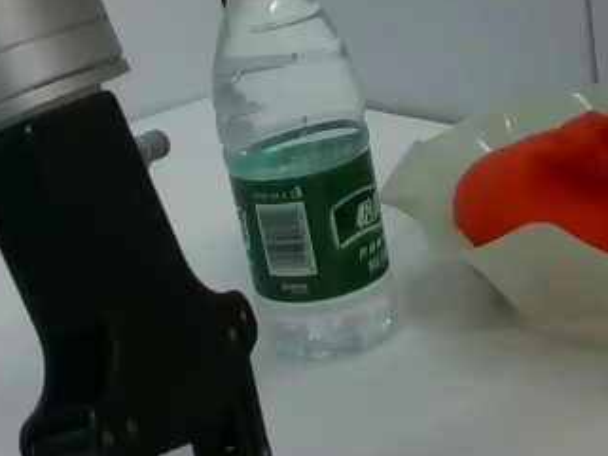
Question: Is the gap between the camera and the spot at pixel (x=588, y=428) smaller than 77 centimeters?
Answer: yes

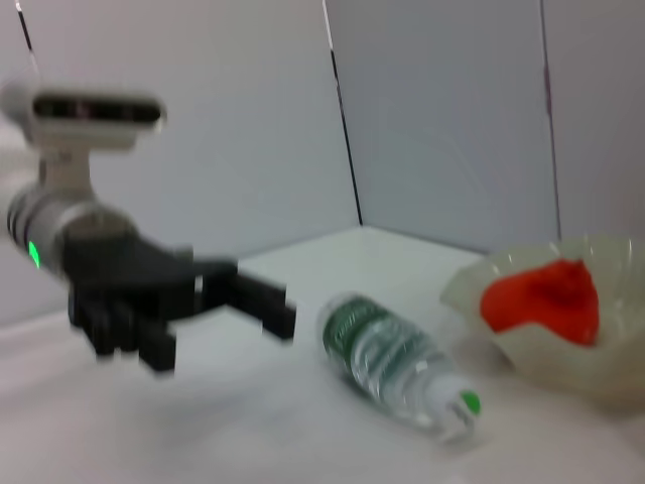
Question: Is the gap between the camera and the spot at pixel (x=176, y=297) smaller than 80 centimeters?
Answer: yes

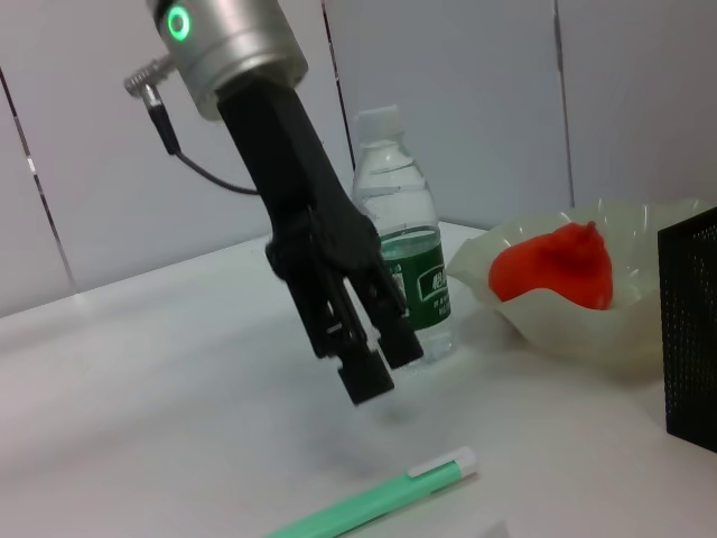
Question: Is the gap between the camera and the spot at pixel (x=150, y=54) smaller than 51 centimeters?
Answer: no

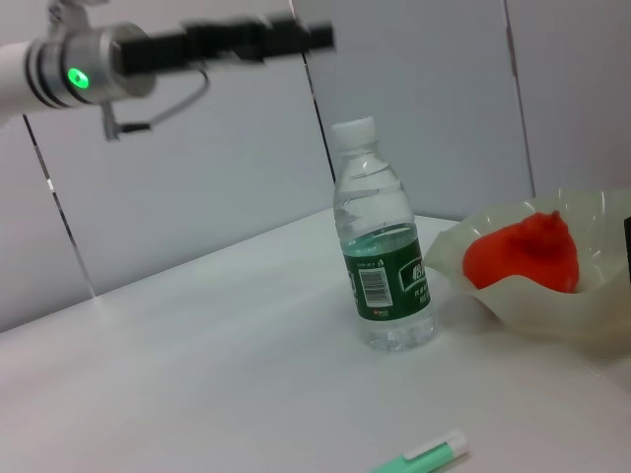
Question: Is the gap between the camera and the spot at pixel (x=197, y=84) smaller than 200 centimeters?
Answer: yes

